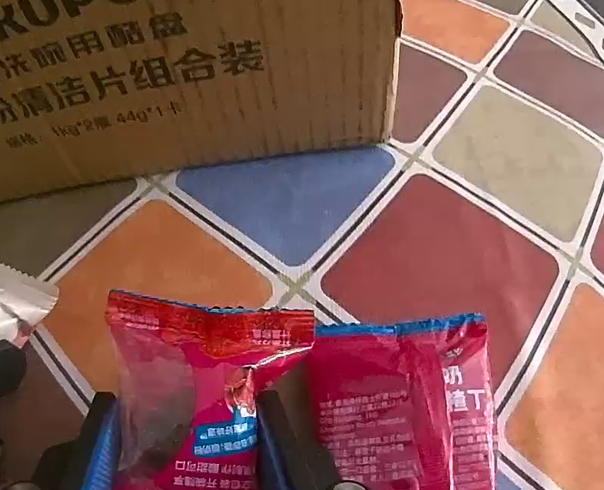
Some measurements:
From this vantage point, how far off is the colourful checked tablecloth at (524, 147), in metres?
0.190 metres
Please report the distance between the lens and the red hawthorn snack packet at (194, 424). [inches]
4.0 inches
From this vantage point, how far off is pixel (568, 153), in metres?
0.187 metres
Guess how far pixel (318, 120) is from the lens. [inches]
6.8 inches
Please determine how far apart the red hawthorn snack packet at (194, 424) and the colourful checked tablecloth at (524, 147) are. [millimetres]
173 millimetres
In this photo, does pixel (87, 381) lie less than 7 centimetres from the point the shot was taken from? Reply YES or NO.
NO
